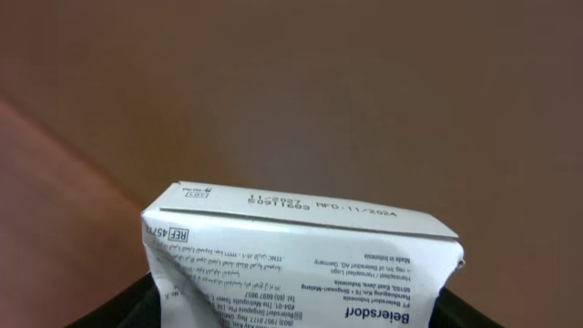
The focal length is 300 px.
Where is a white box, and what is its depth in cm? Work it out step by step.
Position in the image: (270, 259)
Edges: (148, 255), (462, 255)
Size in pixels = 462 - 148 = 314 px
True size: about 7.4 cm
Distance = focal length * true size / size in pixels = 300 * 7.4 / 314 = 7.1 cm
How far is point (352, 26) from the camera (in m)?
0.181
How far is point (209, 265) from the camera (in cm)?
6.8
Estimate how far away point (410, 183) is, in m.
0.227
